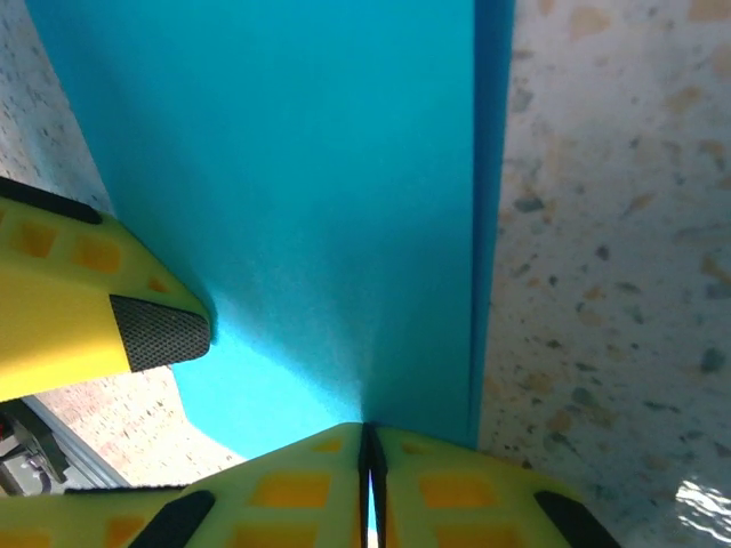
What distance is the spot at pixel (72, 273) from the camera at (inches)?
Depth: 3.6 in.
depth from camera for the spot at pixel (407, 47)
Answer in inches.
The spot at pixel (407, 47) sits about 2.0 in away.
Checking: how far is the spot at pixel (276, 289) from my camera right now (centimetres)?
Looks like 8.8 cm.
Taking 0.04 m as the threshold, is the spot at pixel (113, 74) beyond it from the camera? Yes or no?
Yes.
